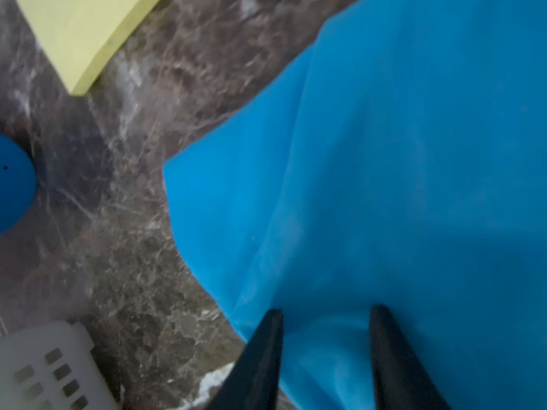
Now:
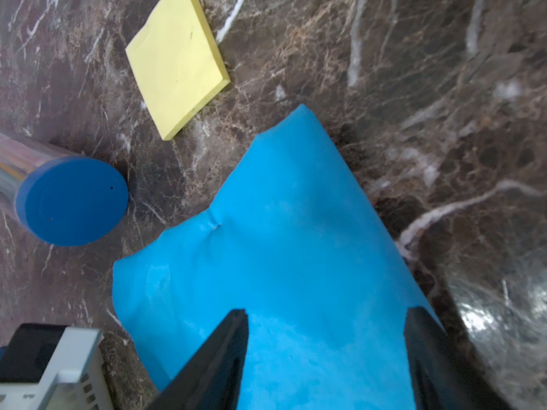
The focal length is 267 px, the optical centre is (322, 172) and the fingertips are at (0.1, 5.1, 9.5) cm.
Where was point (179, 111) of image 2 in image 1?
[89, 46]
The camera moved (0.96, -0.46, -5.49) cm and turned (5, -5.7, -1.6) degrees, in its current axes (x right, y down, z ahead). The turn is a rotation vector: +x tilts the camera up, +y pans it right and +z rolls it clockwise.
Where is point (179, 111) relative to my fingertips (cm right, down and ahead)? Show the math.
In image 1: (89, 46)
Lens distortion: small
With the camera's turn undone = (89, 46) rotated by (-5, 5.7, 1.6) degrees = (142, 76)
Shift in x = 142 - 179 = -37 px
Pixels from centre = 142 - 322 = -180 px
Depth = (focal length * move right - pixels from centre * move ahead) / shift = (267 * 0.96 - (-180) * (-5.49)) / (-37) = (256.32 - 988.2) / (-37) = -731.88 / (-37) = 19.8 cm
Right of the camera ≈ -10.6 cm
Down from the camera ≈ -4.3 cm
Offset = (right, down, depth) - fingertips = (-10.6, -4.3, 19.8) - (0.1, 5.1, 9.5) = (-10.7, -9.4, 10.3) cm
Between the fingers? no
